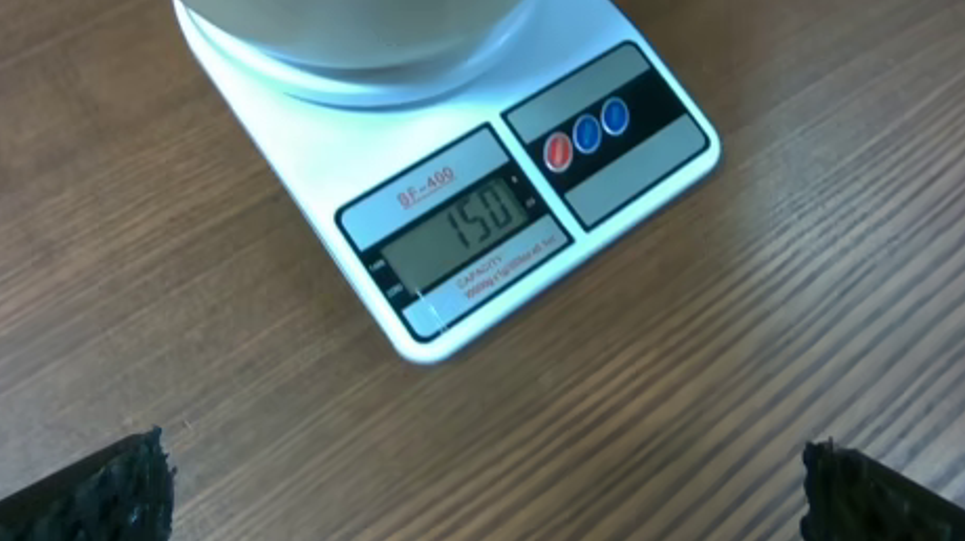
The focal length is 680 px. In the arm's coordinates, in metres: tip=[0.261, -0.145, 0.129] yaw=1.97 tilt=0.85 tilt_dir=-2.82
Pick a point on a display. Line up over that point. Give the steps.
Display: pixel (470, 225)
Going straight down, the gripper lands at: (459, 500)
Error right in the image ≈ 0.000 m
Error up in the image ≈ 0.091 m
Image right, in the arm's axes = (cos(yaw), sin(yaw)) = (cos(1.97), sin(1.97)) = (-0.389, 0.921)
Image up, in the arm's axes = (-sin(yaw), cos(yaw)) = (-0.921, -0.389)
Move = error right × image right + error up × image up = 0.000 × (-0.389, 0.921) + 0.091 × (-0.921, -0.389) = (-0.084, -0.035) m
Goal = tip + move = (0.261, -0.145) + (-0.084, -0.035) = (0.177, -0.180) m
Distance to move = √((-0.084)² + (-0.035)²) = 0.091 m
Lined up to begin with (within 0.02 m)? 0.091 ≥ 0.02, so no
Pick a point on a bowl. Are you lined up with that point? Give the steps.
Bowl: pixel (397, 22)
Going straight down, the gripper lands at: (459, 500)
Error right in the image ≈ -0.024 m
Error up in the image ≈ 0.122 m
Image right, in the arm's axes = (cos(yaw), sin(yaw)) = (cos(1.97), sin(1.97)) = (-0.389, 0.921)
Image up, in the arm's axes = (-sin(yaw), cos(yaw)) = (-0.921, -0.389)
Move = error right × image right + error up × image up = -0.024 × (-0.389, 0.921) + 0.122 × (-0.921, -0.389) = (-0.103, -0.070) m
Goal = tip + move = (0.261, -0.145) + (-0.103, -0.070) = (0.158, -0.215) m
Distance to move = √((-0.103)² + (-0.070)²) = 0.125 m
Lined up (within 0.02 m)? 0.125 ≥ 0.02, so no
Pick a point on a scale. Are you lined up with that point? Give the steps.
Scale: pixel (470, 164)
Going straight down, the gripper lands at: (459, 500)
Error right in the image ≈ -0.001 m
Error up in the image ≈ 0.114 m
Image right, in the arm's axes = (cos(yaw), sin(yaw)) = (cos(1.97), sin(1.97)) = (-0.389, 0.921)
Image up, in the arm's axes = (-sin(yaw), cos(yaw)) = (-0.921, -0.389)
Move = error right × image right + error up × image up = -0.001 × (-0.389, 0.921) + 0.114 × (-0.921, -0.389) = (-0.105, -0.045) m
Goal = tip + move = (0.261, -0.145) + (-0.105, -0.045) = (0.156, -0.190) m
Distance to move = √((-0.105)² + (-0.045)²) = 0.114 m
Lined up (within 0.02 m)? 0.114 ≥ 0.02, so no
